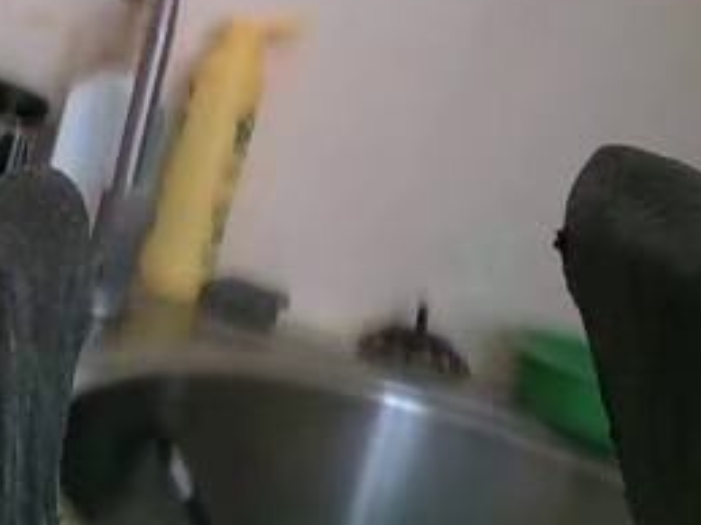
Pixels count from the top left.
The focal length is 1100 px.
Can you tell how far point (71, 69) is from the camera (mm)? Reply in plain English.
Depth: 761 millimeters.
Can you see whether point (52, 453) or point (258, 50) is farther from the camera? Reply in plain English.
That's point (258, 50).
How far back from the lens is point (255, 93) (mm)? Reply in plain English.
I'd say 744 millimeters.
